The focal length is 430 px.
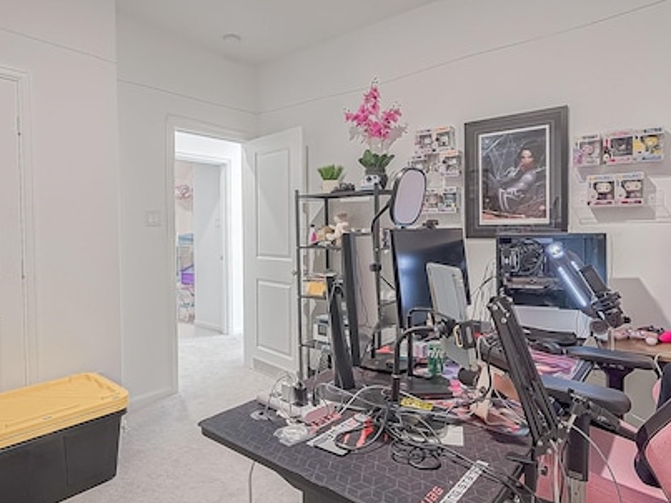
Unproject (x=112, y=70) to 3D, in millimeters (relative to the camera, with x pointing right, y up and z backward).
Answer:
(-1437, 1160, -2615)

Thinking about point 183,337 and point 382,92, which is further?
point 183,337

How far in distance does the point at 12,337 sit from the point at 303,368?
2.05 metres

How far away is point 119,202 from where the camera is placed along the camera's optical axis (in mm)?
2965

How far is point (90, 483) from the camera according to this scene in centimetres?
213

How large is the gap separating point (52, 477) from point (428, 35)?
11.2ft

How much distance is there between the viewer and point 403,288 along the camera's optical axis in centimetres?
150

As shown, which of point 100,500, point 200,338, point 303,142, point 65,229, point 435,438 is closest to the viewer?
point 435,438

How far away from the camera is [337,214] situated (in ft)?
11.9

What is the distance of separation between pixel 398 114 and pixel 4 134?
8.07 ft

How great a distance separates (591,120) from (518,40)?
664 millimetres

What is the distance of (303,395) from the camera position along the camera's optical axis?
4.36ft

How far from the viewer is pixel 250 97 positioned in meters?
3.97

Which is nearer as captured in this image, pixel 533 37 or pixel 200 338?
pixel 533 37

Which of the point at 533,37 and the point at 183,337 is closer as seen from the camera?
the point at 533,37

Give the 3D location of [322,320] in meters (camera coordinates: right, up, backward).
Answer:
(-0.12, -0.55, -3.49)

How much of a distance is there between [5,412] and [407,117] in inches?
117

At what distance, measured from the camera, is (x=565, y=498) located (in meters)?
1.19

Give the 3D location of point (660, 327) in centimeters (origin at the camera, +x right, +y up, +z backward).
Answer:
(163, -38, -233)

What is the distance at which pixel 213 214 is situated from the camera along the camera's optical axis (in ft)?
17.9

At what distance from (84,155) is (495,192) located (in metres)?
2.56

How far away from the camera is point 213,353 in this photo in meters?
4.53

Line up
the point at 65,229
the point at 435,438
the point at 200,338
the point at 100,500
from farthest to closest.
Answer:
1. the point at 200,338
2. the point at 65,229
3. the point at 100,500
4. the point at 435,438
